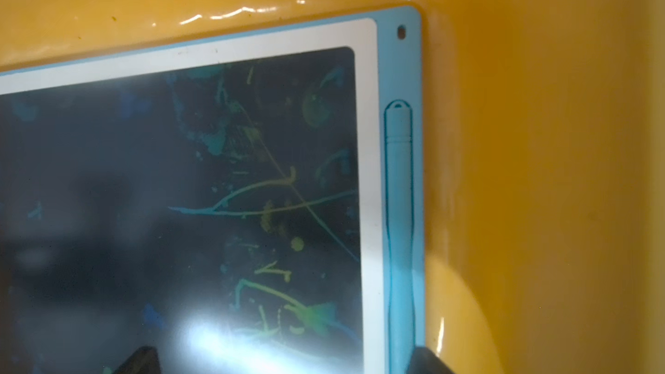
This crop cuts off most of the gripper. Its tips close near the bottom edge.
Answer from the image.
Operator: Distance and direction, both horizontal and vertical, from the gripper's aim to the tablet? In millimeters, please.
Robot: 47 millimeters left and 29 millimeters up.
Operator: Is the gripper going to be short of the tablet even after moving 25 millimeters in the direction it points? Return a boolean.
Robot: True
